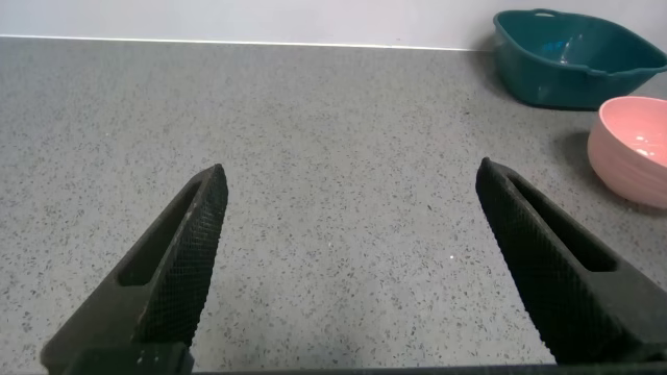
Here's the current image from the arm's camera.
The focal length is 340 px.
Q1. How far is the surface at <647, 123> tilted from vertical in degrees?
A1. 24°

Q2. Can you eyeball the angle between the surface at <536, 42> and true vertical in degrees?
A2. 22°

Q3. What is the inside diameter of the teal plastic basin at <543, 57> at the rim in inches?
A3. 8.3 inches

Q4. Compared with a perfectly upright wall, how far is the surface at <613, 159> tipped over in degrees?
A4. 17°

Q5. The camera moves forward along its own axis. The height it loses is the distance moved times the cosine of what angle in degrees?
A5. 44°

